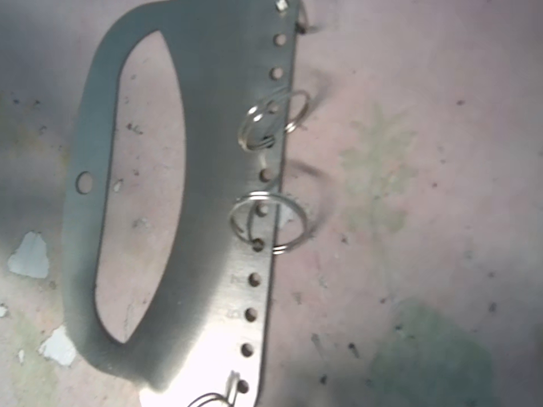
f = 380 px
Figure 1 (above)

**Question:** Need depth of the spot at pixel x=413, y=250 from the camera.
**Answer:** Somewhere near 4.3 in.

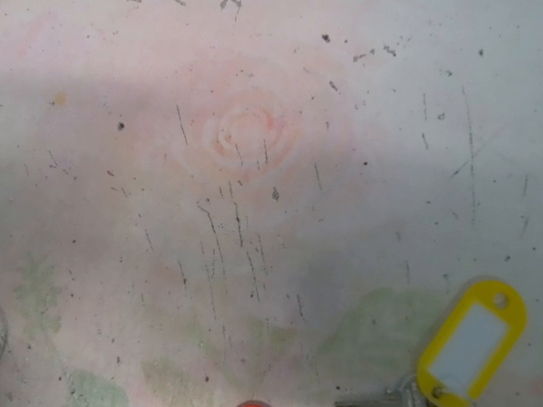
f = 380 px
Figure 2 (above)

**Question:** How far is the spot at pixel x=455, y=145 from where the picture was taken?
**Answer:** 6.3 in from the camera.

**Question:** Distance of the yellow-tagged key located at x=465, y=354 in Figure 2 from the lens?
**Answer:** 5.6 in.

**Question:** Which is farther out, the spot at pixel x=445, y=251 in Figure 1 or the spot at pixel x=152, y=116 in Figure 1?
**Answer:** The spot at pixel x=152, y=116 in Figure 1 is further away.

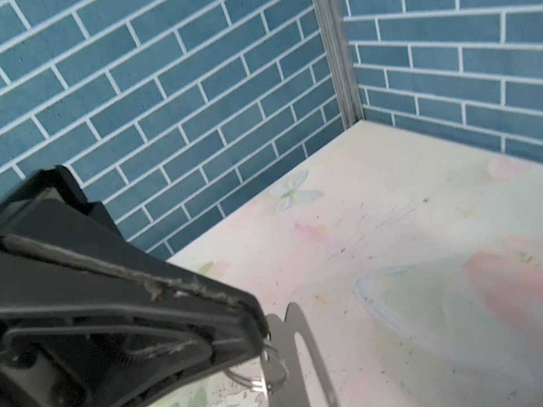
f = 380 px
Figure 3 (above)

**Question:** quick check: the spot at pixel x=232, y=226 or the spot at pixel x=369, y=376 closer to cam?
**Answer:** That's the spot at pixel x=369, y=376.

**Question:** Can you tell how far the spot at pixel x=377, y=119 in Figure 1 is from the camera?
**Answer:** Close to 4.6 in.

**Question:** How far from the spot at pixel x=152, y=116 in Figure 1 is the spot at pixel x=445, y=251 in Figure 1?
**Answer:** roughly 4.0 in

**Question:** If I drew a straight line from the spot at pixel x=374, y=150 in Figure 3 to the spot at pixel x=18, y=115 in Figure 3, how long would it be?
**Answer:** I get 22.6 in.

